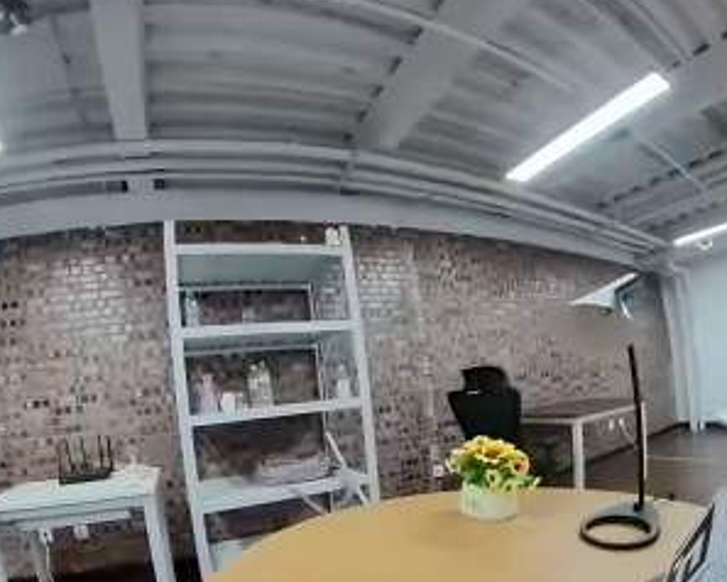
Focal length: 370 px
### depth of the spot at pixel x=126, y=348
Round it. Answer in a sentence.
Relative to the camera, the spot at pixel x=126, y=348 sits at a depth of 7 feet.

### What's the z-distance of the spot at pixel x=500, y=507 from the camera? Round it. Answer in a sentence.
The spot at pixel x=500, y=507 lies at roughly 2 feet from the camera.

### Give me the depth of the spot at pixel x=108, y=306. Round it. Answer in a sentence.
The spot at pixel x=108, y=306 has a depth from the camera of 7 feet.

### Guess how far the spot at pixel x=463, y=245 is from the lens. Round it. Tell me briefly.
The depth of the spot at pixel x=463, y=245 is 12 feet.

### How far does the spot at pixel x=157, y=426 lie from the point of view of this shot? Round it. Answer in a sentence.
From the viewpoint of this photo, the spot at pixel x=157, y=426 is 6 feet away.

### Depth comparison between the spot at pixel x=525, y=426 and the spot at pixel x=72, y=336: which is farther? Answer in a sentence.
Of the pair the spot at pixel x=525, y=426 and the spot at pixel x=72, y=336, the one farther out is the spot at pixel x=525, y=426.

